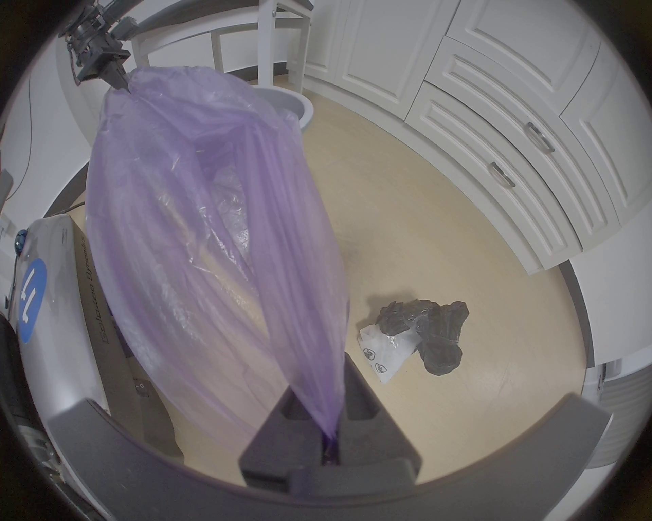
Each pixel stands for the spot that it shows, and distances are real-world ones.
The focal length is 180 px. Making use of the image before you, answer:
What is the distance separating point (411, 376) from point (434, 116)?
773mm

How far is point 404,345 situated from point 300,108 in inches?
14.09

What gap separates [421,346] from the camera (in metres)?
0.211

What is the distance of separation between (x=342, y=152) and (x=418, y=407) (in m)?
0.699

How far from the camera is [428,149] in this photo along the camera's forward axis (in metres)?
0.553

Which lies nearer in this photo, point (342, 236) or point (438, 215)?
point (342, 236)

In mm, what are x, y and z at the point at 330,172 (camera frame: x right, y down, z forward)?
(13, -248, 461)

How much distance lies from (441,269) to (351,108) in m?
0.802

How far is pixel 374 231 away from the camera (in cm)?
40.1

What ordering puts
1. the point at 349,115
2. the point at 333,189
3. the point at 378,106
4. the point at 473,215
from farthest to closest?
the point at 349,115 → the point at 378,106 → the point at 473,215 → the point at 333,189

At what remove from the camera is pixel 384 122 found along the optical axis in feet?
1.989

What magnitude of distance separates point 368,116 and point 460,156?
16.93 inches

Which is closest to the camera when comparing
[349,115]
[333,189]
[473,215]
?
[333,189]

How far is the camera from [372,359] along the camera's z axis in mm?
267

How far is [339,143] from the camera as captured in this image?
1.737ft

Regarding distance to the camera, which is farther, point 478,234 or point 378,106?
point 378,106

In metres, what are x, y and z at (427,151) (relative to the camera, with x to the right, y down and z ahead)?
(0.394, -0.426, 0.561)

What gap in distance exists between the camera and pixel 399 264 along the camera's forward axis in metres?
0.377

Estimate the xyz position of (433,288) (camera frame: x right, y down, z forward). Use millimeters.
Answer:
(247, 63, 367)

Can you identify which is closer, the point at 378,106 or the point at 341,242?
the point at 341,242

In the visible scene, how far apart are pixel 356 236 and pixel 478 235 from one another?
1.484 ft

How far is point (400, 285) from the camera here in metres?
0.357

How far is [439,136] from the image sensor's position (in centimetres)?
47.9
